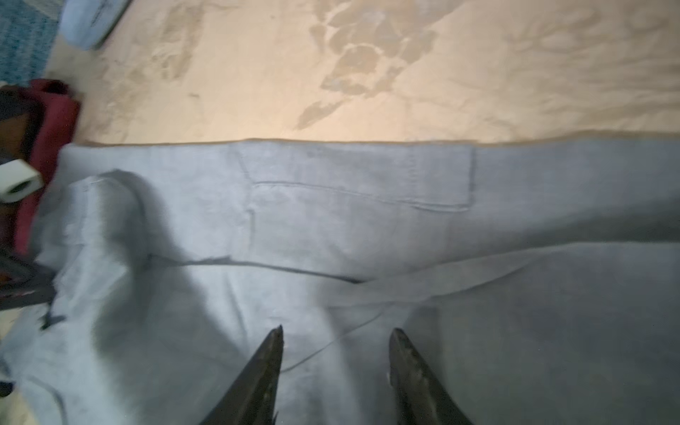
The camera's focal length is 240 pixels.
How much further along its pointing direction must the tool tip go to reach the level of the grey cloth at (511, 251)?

Roughly 2 cm ahead of the tips.

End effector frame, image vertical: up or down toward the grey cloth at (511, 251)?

Shift up, then it points at the grey cloth at (511, 251).

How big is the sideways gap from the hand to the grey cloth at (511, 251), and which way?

I'd say 7 cm to the right.

